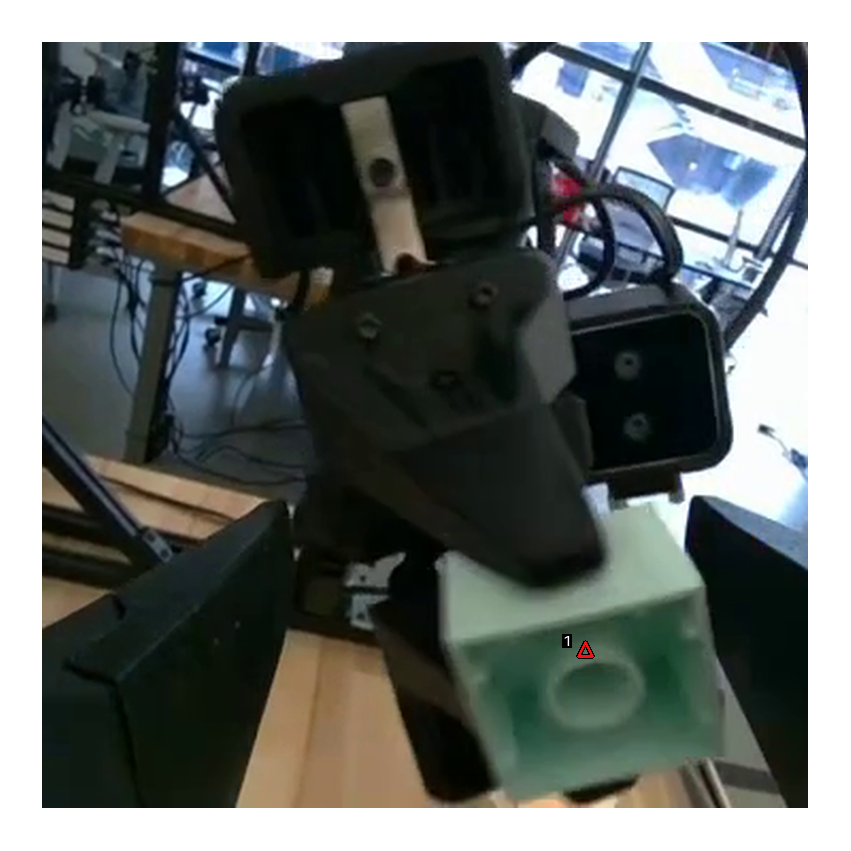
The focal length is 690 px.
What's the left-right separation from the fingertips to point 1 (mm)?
right 7
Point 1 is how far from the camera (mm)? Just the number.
83
